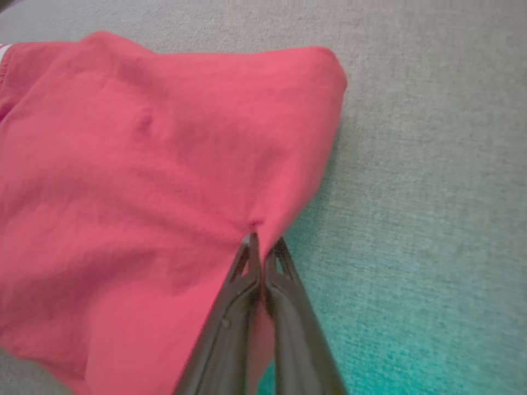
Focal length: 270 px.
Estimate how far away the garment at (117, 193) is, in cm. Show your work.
True size ~ 14.6 cm
Endpoints: (42, 364), (180, 54)
Size in pixels = sqrt((180 - 42)**2 + (364 - 54)**2) = 339 px
Distance = focal length * true size / size in pixels = 270 * 14.6 / 339 = 11.6 cm
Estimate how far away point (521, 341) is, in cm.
8.5
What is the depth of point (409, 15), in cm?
15.5
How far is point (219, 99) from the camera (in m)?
0.103
